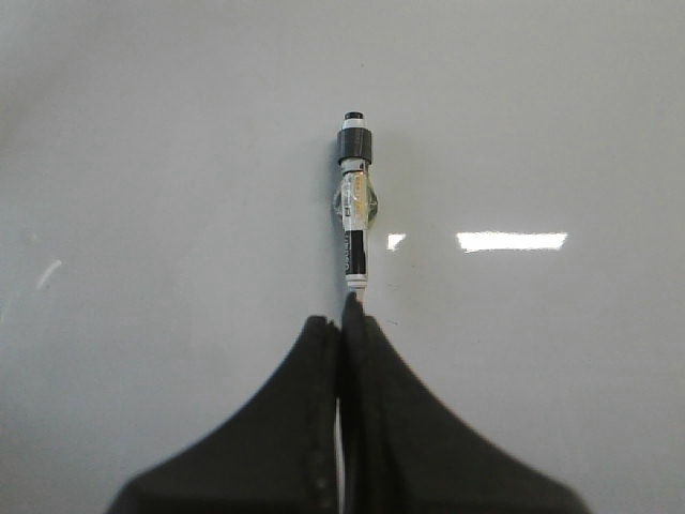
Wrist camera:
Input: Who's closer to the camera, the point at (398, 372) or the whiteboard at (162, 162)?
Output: The point at (398, 372).
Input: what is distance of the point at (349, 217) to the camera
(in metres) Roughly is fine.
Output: 0.34 m.
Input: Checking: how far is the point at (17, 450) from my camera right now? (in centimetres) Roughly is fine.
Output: 36 cm.
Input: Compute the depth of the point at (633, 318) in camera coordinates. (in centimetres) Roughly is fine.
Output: 35 cm.
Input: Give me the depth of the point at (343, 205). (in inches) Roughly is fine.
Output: 14 in.
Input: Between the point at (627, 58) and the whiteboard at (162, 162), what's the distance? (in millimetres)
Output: 336 mm.
